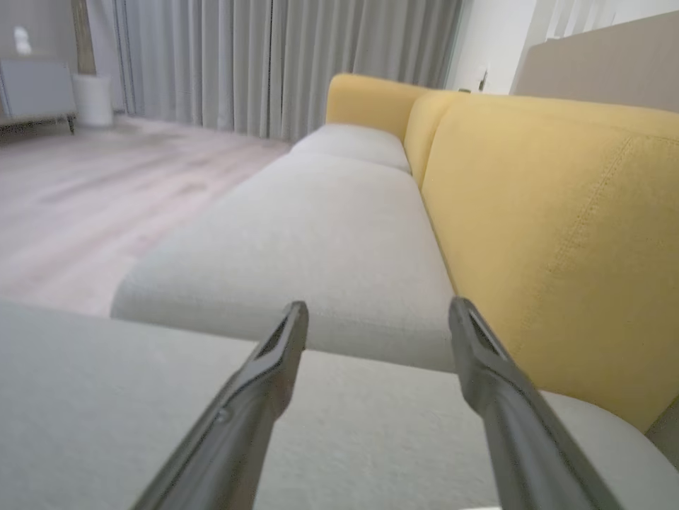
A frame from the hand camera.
Depth estimate for the spot at pixel x=109, y=327, please. Measure in inches. Say it as you would aloud.
Fifteen inches.
how far between the spot at pixel x=538, y=289 and the spot at pixel x=257, y=418
Measure in inches. Say it as you would aloud.
Eighteen inches.
Say how far the spot at pixel x=110, y=270 is from the spot at pixel x=56, y=64. Measure in inches. Say it as you would aloud.
Eighty inches.
